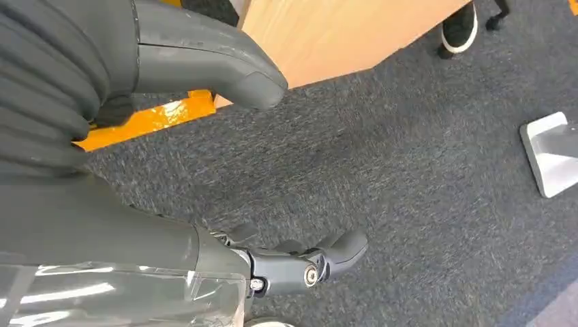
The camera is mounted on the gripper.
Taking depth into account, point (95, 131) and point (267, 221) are 51 cm apart.
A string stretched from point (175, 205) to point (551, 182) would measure 146 cm.
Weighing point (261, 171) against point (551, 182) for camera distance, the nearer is point (261, 171).
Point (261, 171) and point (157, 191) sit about 29 cm from each other.
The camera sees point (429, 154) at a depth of 106 cm.
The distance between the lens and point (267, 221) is 86 cm.
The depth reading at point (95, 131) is 74 cm.
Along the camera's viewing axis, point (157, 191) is 78 cm out.
